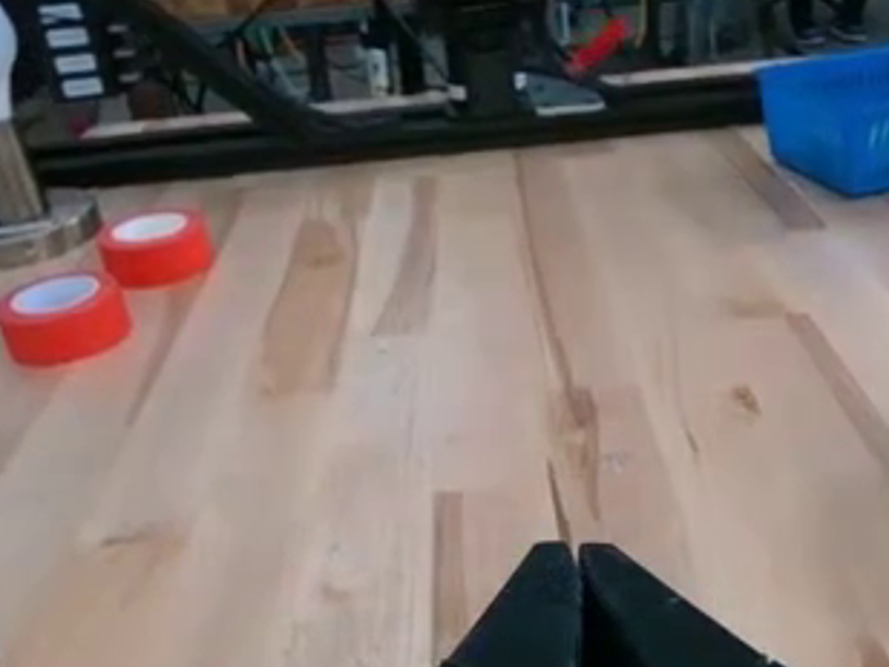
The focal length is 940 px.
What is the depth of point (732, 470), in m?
0.342
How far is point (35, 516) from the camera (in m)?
0.353
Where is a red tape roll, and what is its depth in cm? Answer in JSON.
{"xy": [153, 248], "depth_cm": 51.4}
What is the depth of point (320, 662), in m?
0.280
